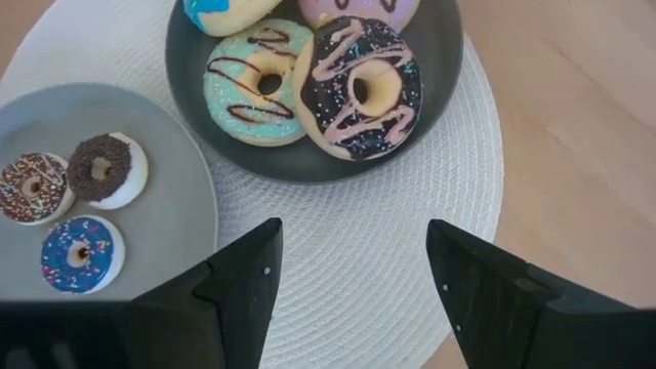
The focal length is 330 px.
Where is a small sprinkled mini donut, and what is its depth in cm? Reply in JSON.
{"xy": [37, 198], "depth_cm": 21.3}
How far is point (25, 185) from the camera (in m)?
0.215
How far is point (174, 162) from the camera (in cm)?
22.6
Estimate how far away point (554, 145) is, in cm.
22.0
